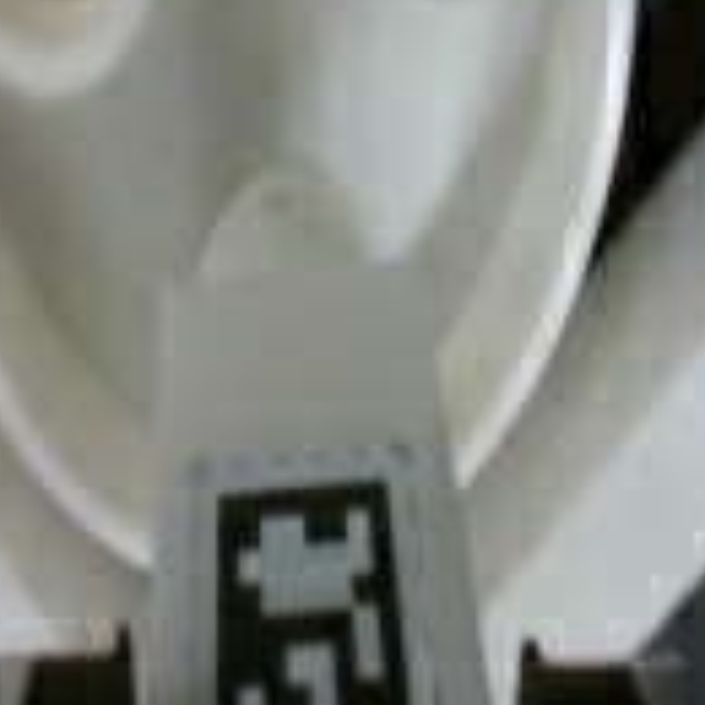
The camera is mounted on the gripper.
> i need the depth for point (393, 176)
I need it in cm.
approx. 15 centimetres
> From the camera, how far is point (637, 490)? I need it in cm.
approx. 14 centimetres
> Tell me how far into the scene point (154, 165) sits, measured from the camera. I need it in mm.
approx. 140 millimetres
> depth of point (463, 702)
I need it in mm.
approx. 75 millimetres
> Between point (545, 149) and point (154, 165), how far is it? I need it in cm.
approx. 6 centimetres
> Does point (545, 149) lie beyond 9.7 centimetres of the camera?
yep
